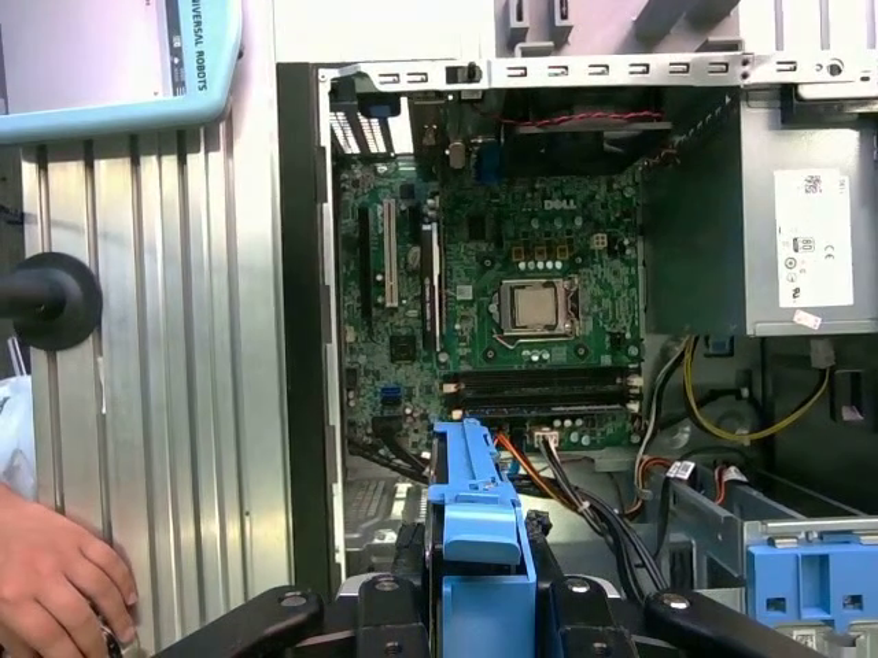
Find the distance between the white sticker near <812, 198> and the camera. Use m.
The depth is 0.305 metres.

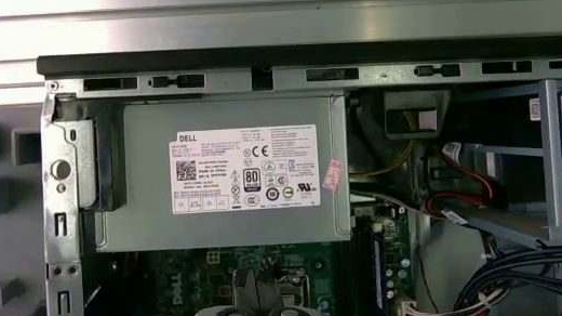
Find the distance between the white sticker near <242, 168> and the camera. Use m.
The depth is 0.223 metres.

